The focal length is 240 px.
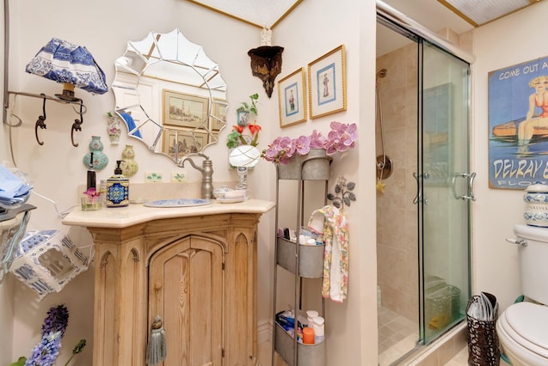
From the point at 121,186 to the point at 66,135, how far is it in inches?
16.7

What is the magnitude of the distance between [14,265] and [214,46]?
5.01 feet

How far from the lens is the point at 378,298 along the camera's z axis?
4.81 feet

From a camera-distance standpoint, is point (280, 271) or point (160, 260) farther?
point (280, 271)

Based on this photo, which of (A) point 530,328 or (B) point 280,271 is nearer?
(A) point 530,328

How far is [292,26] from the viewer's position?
1579mm

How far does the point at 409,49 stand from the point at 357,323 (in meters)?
2.00

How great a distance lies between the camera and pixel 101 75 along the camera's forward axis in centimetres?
113

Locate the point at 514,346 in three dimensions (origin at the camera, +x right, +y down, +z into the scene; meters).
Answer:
(1.06, 0.72, 1.05)

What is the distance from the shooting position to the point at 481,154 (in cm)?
174

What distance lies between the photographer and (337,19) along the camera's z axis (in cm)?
124

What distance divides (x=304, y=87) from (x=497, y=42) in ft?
4.65

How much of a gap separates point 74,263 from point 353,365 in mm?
1395

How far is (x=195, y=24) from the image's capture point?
1.52m

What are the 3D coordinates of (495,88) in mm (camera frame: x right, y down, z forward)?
(1528, -655, 1642)

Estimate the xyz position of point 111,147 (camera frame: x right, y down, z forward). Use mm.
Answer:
(-859, -189, 1265)

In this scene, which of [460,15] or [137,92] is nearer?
[137,92]

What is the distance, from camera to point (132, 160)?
1314mm

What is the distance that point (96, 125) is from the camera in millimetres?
1233

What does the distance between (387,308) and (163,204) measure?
1.99m

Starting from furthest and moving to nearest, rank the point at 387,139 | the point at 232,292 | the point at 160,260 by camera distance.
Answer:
the point at 387,139
the point at 232,292
the point at 160,260

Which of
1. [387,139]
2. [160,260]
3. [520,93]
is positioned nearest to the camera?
[160,260]

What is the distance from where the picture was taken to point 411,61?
1879 millimetres
